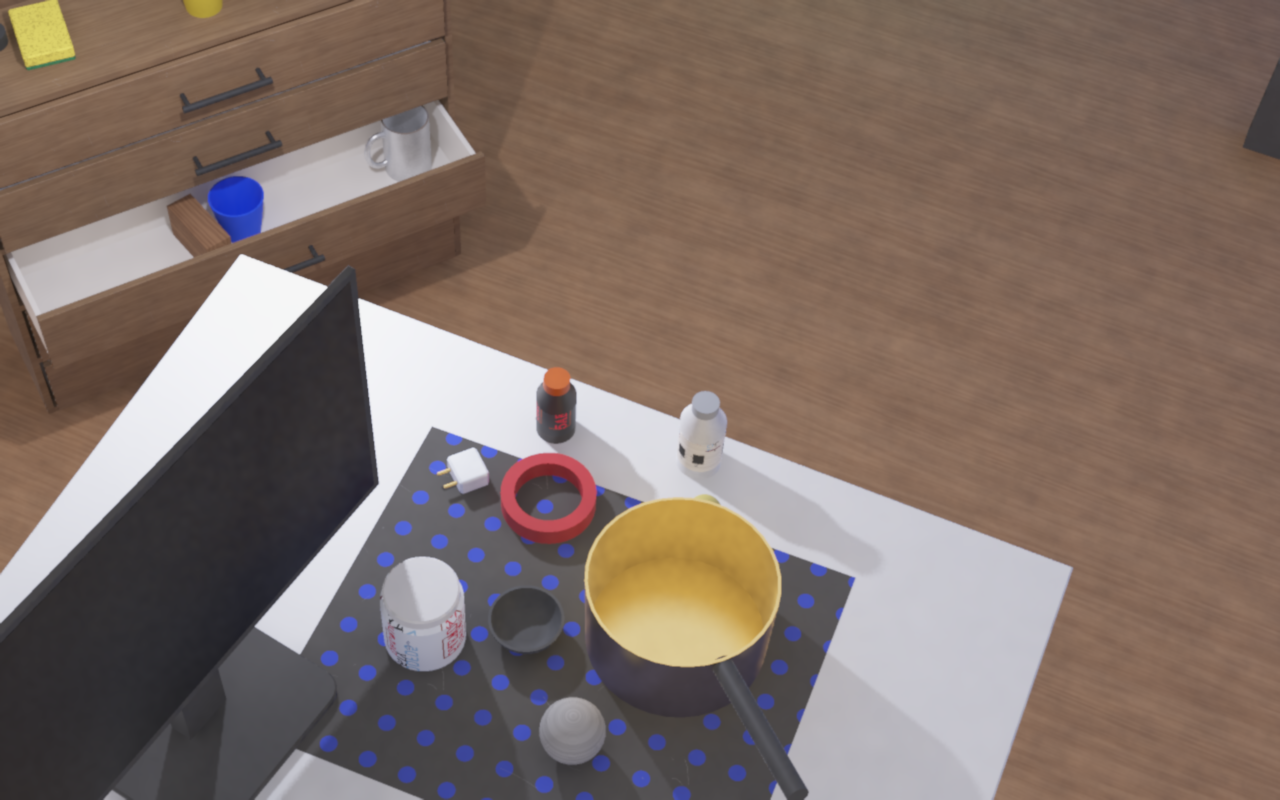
If you stretched a string from the ball at pixel (572,731) straight to the pot at pixel (686,613), how long would it be?
0.22 metres
From the camera, how far is point (498,615)?
2.00 metres
Order point (1177,181) and point (630,684) by distance to the camera: which is closest?
Point (630,684)
Which object has the greater depth, the pot at pixel (686,613) or the monitor at pixel (196,591)?
The pot
When you look at this picture and think about how far things are from the camera, which would you say is nearer, point (783,182) or the ball at pixel (572,731)?
The ball at pixel (572,731)
Give me the depth of point (1153,313).
3.42 metres
